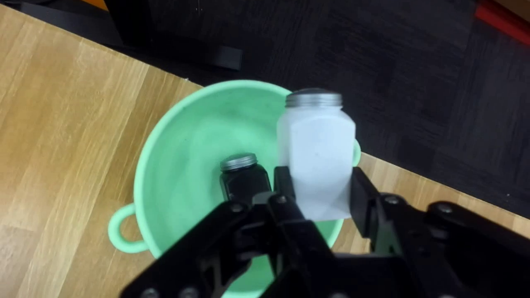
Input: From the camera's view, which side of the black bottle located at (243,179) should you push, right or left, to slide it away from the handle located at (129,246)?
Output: Left.
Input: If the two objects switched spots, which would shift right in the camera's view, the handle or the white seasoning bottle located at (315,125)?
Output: The handle.
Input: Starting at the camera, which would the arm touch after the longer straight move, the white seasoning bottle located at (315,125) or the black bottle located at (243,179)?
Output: The black bottle.
